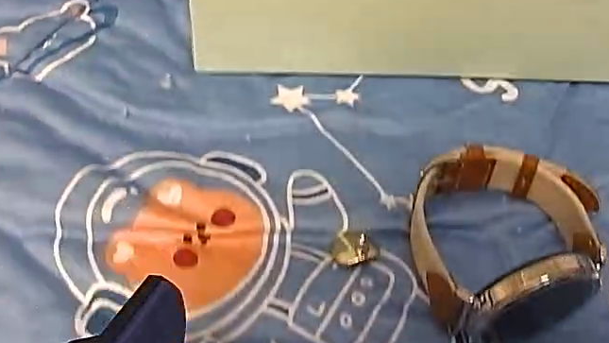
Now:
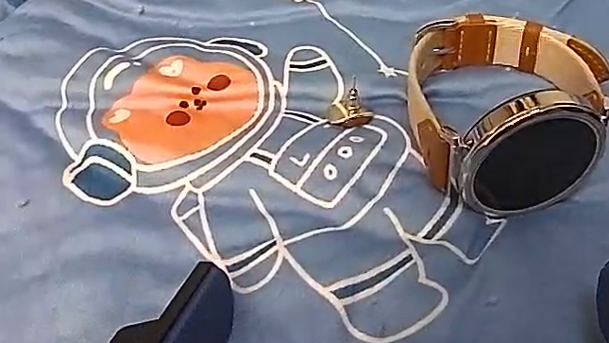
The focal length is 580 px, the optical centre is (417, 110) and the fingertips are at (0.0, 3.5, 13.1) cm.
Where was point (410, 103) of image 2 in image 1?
[415, 242]
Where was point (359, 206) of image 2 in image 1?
out of view
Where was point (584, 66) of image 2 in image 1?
[577, 201]
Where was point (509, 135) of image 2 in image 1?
[521, 302]
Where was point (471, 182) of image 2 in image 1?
[479, 332]
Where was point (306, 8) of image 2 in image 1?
[300, 120]
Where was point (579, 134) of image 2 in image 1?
[578, 288]
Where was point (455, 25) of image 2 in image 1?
[457, 160]
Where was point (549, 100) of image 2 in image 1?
[557, 267]
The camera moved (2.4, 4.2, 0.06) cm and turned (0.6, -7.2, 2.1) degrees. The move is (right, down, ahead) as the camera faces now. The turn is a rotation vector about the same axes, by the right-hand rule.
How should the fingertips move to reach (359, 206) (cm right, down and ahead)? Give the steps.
In image 1: out of view, so can't triangulate
Depth by eye ~ 14.2 cm
Right of the camera = (x - centre x) * depth / focal length = (359 - 417) * 14.2 / 580 = -1.4 cm
Down from the camera = (y - centre y) * depth / focal length = (206 - 110) * 14.2 / 580 = 2.4 cm
From the fingertips = (right, down, depth) - fingertips = (-1.4, 2.4, 14.2) - (0.0, 3.5, 13.1) = (-1.4, -1.1, 1.1) cm
If I closed now, would that point be between the fingertips? maybe
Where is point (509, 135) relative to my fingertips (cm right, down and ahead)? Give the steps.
In image 1: (521, 302)
Lens distortion: small
Corrected for the turn = (521, 302) rotated by (-0.6, 7.2, -2.1) degrees = (606, 310)
Shift in y = 310 - 135 = 175 px
Pixels from centre = 310 - 110 = 200 px
Depth = (focal length * move down - pixels from centre * move ahead) / shift = (580 * 4.2 - 200 * 0.06) / 175 = (2436 - 12) / 175 = 2424 / 175 = 13.9 cm
Right of the camera = (x - centre x) * depth / focal length = (509 - 417) * 13.9 / 580 = 2.2 cm
Down from the camera = (y - centre y) * depth / focal length = (135 - 110) * 13.9 / 580 = 0.6 cm
From the fingertips = (right, down, depth) - fingertips = (2.2, 0.6, 13.9) - (0.0, 3.5, 13.1) = (2.2, -2.9, 0.8) cm
If I closed now, would that point be between the fingertips? no
